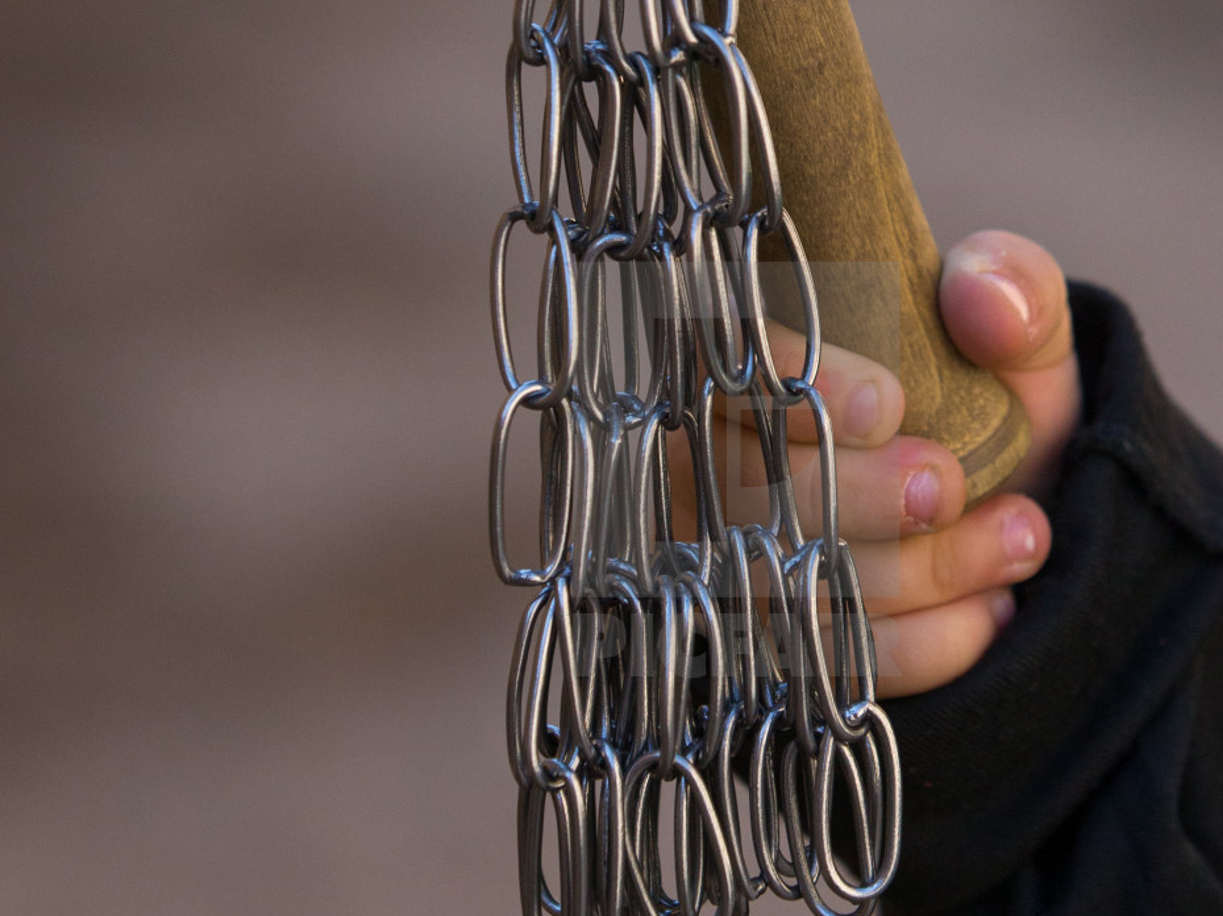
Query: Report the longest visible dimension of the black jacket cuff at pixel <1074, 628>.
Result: around 9.1 centimetres
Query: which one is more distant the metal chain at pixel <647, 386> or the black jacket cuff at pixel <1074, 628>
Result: the black jacket cuff
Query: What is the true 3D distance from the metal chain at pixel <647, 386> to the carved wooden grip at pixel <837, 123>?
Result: around 4.5 centimetres
